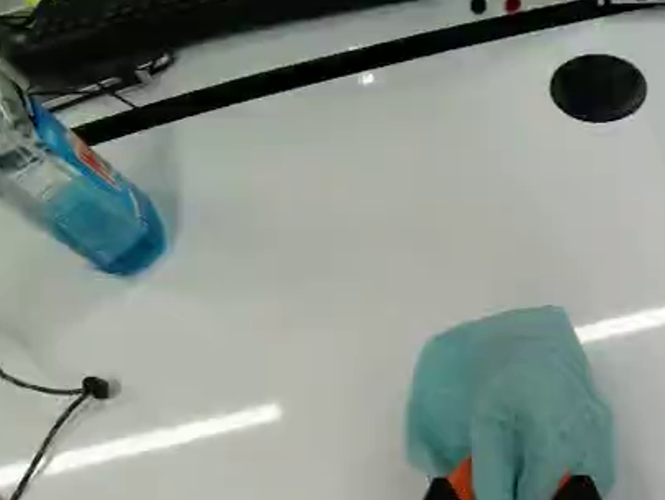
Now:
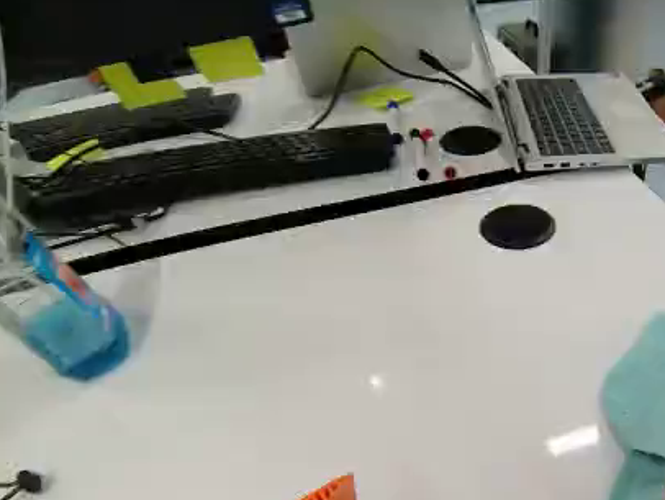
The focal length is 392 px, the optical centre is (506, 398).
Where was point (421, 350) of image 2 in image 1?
[487, 253]
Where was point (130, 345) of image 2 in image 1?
[165, 236]
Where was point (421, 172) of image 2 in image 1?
[476, 2]
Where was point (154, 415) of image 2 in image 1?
[208, 318]
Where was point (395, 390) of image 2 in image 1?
[460, 302]
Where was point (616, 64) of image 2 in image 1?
out of view
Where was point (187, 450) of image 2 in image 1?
[250, 358]
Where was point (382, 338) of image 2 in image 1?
[441, 237]
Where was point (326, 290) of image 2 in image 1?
[372, 171]
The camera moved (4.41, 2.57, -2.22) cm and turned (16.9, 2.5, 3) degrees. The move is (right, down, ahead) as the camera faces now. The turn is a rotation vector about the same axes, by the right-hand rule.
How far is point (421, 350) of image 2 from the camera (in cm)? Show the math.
In image 1: (487, 253)
Lens distortion: small
With the camera's turn undone = (487, 253) rotated by (-16.9, -2.5, -3) degrees = (467, 376)
Parallax in x = 467 − 421 = 46 px
Pixels from centre = 467 − 506 = -39 px
Depth = (focal length × move right − pixels from centre × move ahead) / parallax = (392 × 4.41 − (-39) × (-2.22)) / 46 = (1728.72 − 86.58) / 46 = 1642.14 / 46 = 35.7 cm
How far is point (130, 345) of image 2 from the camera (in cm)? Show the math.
In image 1: (165, 236)
Lens distortion: too large to triangulate
Depth by eye ≈ 36.6 cm
